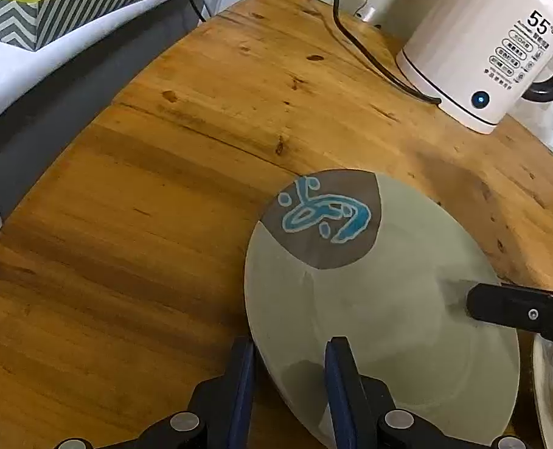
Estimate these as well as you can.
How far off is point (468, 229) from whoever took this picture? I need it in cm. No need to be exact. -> I'd estimate 24 centimeters.
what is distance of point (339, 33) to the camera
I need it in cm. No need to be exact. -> The depth is 38 centimeters.
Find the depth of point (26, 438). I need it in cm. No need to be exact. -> Roughly 8 centimeters.
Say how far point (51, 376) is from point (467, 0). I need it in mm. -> I'd say 424 millimeters.
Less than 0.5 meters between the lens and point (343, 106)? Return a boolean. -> True
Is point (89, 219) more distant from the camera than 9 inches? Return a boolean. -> False
